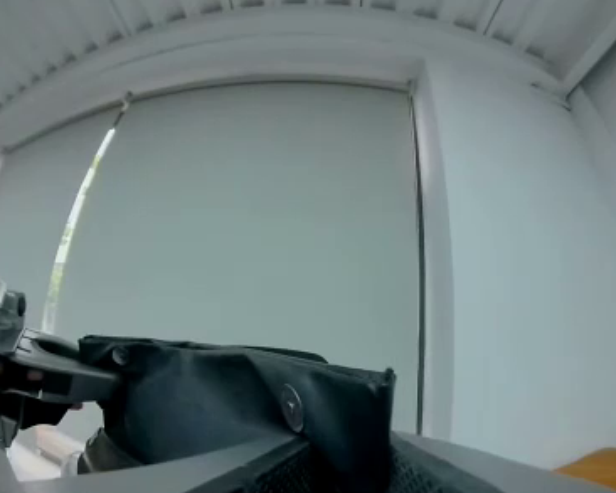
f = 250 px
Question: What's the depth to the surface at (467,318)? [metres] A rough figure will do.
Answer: 0.67

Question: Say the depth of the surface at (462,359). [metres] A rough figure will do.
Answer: 0.62

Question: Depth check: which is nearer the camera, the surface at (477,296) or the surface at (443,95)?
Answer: surface at (477,296)

